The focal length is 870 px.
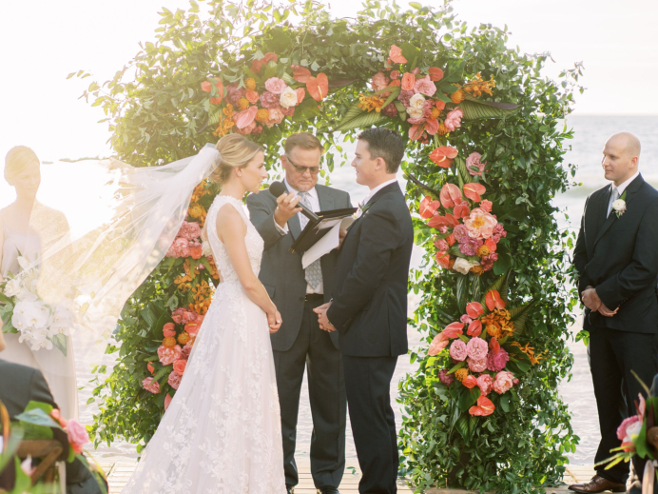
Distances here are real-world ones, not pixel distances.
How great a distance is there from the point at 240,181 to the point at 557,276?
211 cm

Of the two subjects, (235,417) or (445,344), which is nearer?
(235,417)

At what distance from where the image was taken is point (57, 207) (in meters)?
5.20

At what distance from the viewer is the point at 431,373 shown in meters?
5.68

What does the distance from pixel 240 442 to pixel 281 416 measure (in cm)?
73

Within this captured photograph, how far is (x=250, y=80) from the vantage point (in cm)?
542

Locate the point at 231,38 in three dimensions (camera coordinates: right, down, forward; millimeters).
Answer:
(-615, -1310, 5511)

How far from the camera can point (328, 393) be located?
5.36 metres

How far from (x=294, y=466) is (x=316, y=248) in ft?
4.64

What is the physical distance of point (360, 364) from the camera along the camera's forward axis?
468 centimetres

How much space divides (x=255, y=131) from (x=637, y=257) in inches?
97.8

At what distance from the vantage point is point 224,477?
467 centimetres

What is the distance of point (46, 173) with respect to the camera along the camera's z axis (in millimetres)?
5301

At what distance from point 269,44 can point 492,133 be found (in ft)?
4.88

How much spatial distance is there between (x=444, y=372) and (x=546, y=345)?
660 mm

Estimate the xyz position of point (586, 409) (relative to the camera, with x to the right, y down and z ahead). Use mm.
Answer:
(2501, 1584, 8591)

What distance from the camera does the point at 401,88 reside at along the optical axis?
214 inches

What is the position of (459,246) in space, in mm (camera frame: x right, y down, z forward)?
(806, -5, 5440)

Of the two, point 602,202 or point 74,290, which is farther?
point 602,202

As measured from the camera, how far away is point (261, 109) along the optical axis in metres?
5.44
